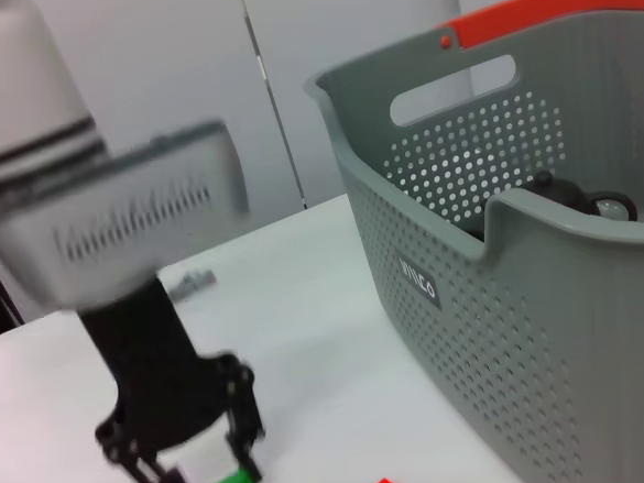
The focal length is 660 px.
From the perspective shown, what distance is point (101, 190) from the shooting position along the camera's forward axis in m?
0.28

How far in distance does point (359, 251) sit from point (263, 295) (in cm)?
10.2

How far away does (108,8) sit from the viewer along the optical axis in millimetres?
733

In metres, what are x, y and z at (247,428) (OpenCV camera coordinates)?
(-0.044, 0.110, 0.390)

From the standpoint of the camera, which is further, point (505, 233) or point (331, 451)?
point (331, 451)

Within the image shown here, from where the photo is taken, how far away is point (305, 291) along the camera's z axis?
61.1 cm

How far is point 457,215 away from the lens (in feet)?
1.90

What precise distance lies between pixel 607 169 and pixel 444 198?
0.478 ft

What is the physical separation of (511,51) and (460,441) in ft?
1.04

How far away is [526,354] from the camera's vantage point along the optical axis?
288 millimetres

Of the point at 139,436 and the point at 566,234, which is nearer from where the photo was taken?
the point at 566,234

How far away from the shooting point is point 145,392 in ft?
1.15

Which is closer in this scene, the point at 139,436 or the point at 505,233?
the point at 505,233

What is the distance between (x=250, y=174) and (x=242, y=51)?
5.83 inches

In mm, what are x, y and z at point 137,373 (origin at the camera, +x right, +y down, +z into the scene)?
(-95, 68, 344)

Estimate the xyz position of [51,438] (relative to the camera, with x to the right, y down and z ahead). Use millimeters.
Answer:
(-210, 153, 522)

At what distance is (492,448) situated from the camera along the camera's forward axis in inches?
14.95

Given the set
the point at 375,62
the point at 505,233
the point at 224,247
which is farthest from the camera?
the point at 224,247

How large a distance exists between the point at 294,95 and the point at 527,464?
22.45 inches

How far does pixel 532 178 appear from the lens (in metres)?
0.59

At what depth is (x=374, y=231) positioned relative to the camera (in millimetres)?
444

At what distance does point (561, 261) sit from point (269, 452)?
0.28m

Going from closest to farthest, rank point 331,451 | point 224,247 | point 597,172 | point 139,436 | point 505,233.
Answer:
point 505,233 < point 139,436 < point 331,451 < point 597,172 < point 224,247
